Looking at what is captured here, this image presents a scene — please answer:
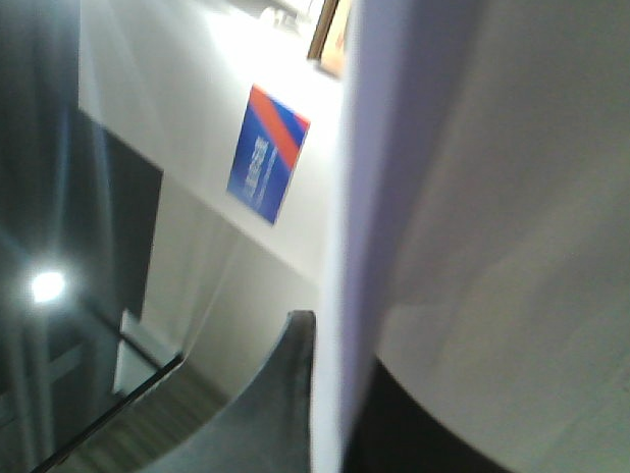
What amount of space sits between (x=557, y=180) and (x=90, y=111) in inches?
103.96

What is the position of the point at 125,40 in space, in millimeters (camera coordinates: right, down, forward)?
(-826, -860, 2197)

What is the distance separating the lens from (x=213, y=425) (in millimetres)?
75

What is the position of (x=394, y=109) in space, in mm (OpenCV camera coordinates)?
(31, -49, 194)

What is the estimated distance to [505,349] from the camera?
0.928ft

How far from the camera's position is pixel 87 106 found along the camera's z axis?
2523mm

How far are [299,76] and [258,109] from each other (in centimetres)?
23.8

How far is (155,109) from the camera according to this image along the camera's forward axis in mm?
2270

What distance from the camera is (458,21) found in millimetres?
199

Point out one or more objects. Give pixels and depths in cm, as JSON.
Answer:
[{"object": "paper", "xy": [481, 197], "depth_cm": 30.0}]

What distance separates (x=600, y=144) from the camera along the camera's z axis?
27.2cm

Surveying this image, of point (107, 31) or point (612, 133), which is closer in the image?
point (612, 133)

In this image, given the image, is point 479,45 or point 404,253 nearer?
point 479,45

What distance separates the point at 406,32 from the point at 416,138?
4.1 centimetres

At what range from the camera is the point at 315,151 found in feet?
6.256

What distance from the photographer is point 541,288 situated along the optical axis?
0.273 metres

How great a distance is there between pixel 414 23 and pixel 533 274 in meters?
0.188

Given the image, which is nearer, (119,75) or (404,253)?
(404,253)
